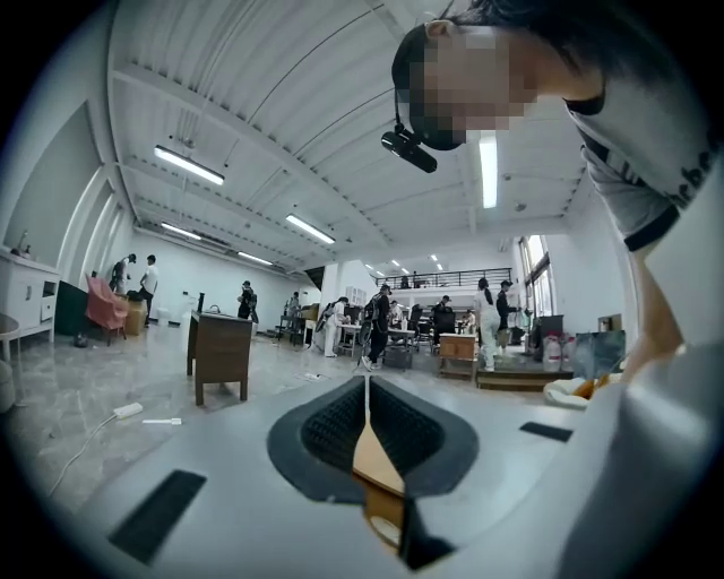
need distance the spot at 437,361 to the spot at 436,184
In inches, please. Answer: Approx. 123 inches.
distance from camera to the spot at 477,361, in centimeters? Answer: Approx. 278 centimeters.
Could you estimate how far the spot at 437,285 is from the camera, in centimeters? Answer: Approx. 669 centimeters.
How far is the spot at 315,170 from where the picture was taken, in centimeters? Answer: Approx. 212 centimeters.
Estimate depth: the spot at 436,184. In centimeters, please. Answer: Approx. 218 centimeters.
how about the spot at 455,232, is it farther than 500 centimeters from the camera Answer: Nope.
